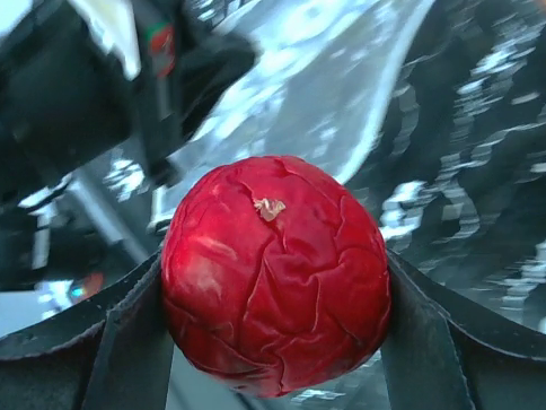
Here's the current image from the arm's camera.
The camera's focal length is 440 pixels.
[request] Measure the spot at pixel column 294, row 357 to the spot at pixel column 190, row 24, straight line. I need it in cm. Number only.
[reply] 14.4
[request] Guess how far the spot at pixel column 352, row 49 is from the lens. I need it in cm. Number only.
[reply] 37.0
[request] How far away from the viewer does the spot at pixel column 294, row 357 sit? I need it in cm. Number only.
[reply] 10.4
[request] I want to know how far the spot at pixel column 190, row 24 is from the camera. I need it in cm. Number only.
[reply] 18.5
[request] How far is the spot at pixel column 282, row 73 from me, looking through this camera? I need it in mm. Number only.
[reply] 410
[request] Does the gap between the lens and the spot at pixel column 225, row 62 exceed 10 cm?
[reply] Yes.
